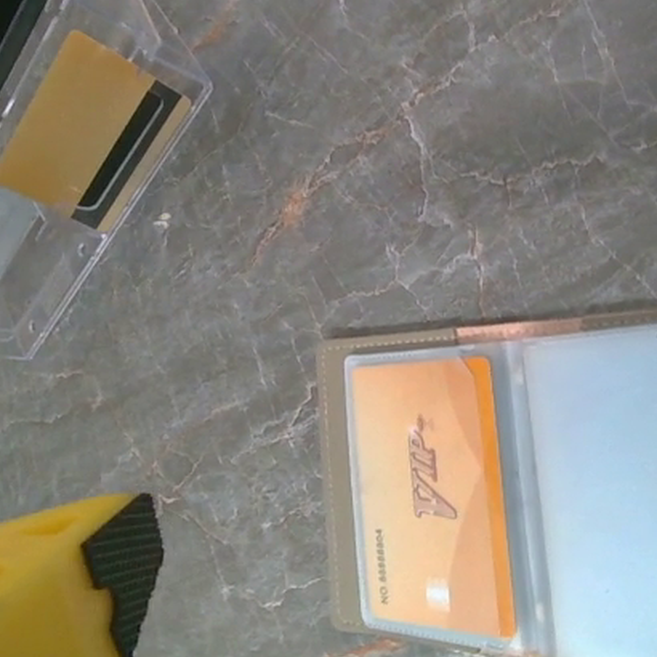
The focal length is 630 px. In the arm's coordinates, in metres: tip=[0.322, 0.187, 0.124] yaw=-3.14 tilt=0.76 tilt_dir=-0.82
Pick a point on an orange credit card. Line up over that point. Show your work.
Orange credit card: at (430, 497)
Spot straight below the gripper: (616, 432)
Error right in the picture ≈ -0.060 m
Error up in the picture ≈ -0.025 m
Picture right, in the arm's axes = (cos(yaw), sin(yaw)) = (cos(-3.14), sin(-3.14)) = (-1.000, -0.002)
Picture up, in the arm's axes = (-sin(yaw), cos(yaw)) = (0.002, -1.000)
Move = error right * picture right + error up * picture up = -0.060 * (-1.000, -0.002) + (-0.025) * (0.002, -1.000) = (0.060, 0.025) m
New position = tip + move = (0.322, 0.187) + (0.060, 0.025) = (0.382, 0.212) m
Distance to move = sqrt(0.060^2 + 0.025^2) = 0.065 m
Lined up to begin with (within 0.02 m)? 0.065 >= 0.02, so no
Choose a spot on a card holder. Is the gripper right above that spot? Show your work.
Card holder: at (625, 468)
Spot straight below the gripper: (616, 432)
Error right in the picture ≈ 0.003 m
Error up in the picture ≈ -0.009 m
Picture right, in the arm's axes = (cos(yaw), sin(yaw)) = (cos(-3.14), sin(-3.14)) = (-1.000, -0.002)
Picture up, in the arm's axes = (-sin(yaw), cos(yaw)) = (0.002, -1.000)
Move = error right * picture right + error up * picture up = 0.003 * (-1.000, -0.002) + (-0.009) * (0.002, -1.000) = (-0.003, 0.009) m
New position = tip + move = (0.322, 0.187) + (-0.003, 0.009) = (0.319, 0.196) m
Distance to move = sqrt((-0.003)^2 + 0.009^2) = 0.009 m
Lined up (within 0.02 m)? 0.009 < 0.02, so yes
